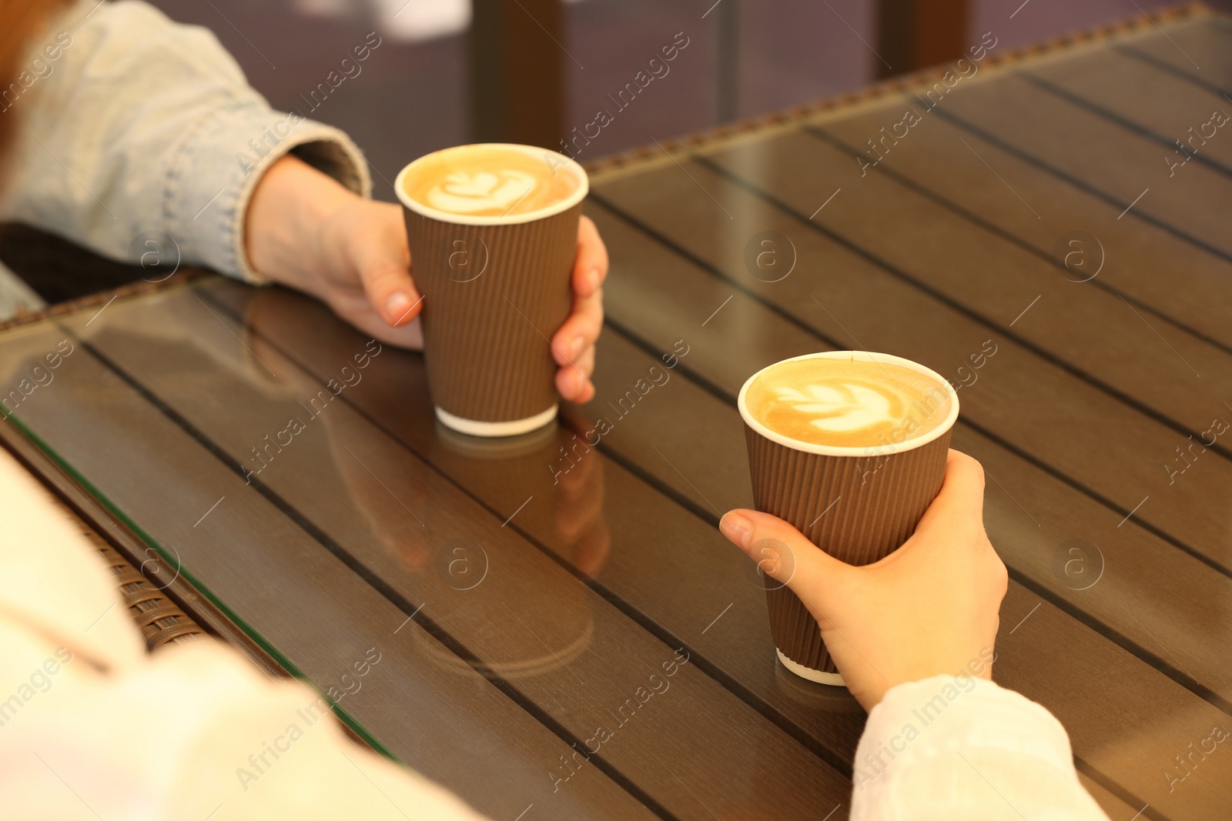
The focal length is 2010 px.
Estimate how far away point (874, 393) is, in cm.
75.1
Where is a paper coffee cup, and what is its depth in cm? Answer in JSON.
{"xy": [843, 498], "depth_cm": 70.8}
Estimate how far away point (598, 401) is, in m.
0.907
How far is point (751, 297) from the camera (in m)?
0.972
